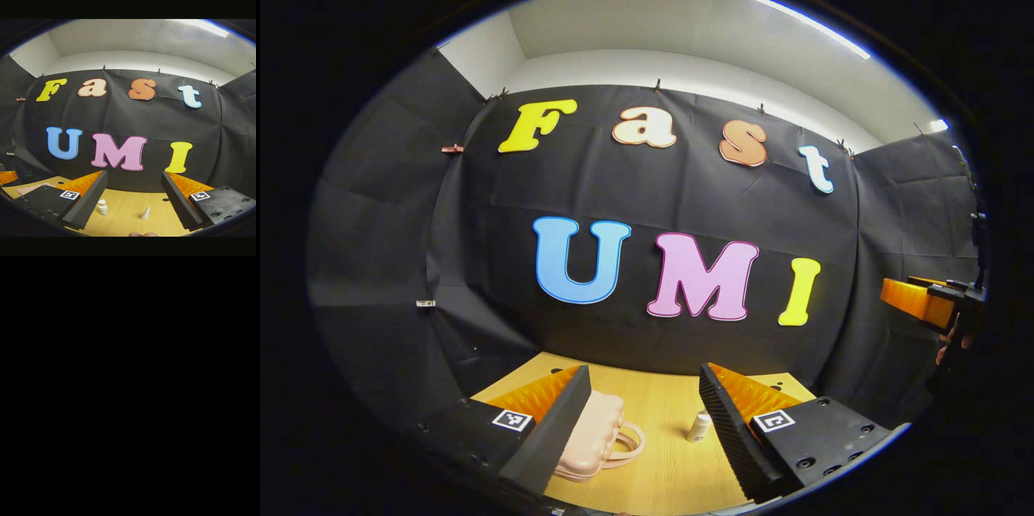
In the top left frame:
From the viewpoint of this photo, the spot at pixel (187, 184) is eighty-six millimetres away.
For the white bottle at (101, 207) versus the spot at pixel (192, 170), closer to the camera is the white bottle at (101, 207).
The direct distance between the spot at pixel (171, 92) and the white bottle at (101, 207) works out to nine hundred eighty-three millimetres.
Seen from the camera, the spot at pixel (151, 110) lies at a depth of seven hundred forty-one millimetres.
The spot at pixel (81, 109) lies at roughly seven hundred sixty-two millimetres from the camera.
